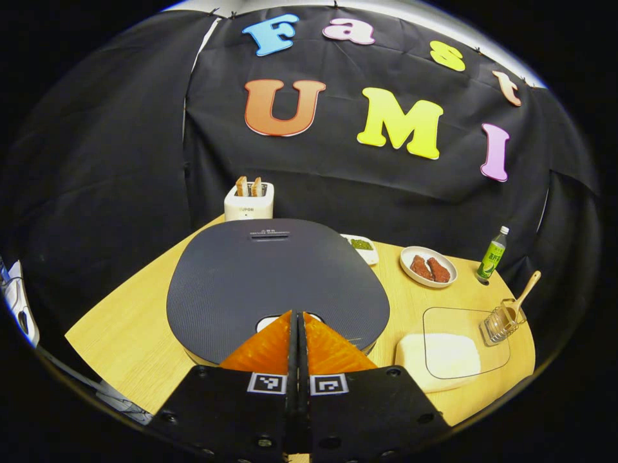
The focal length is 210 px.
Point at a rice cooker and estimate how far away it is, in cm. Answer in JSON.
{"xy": [275, 283], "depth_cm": 19.5}
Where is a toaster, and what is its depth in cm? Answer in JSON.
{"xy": [248, 200], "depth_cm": 46.7}
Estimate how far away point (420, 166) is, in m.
0.633
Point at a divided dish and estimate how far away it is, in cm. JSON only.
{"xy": [362, 246], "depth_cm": 58.0}
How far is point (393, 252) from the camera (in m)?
0.599
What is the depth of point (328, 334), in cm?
11.1
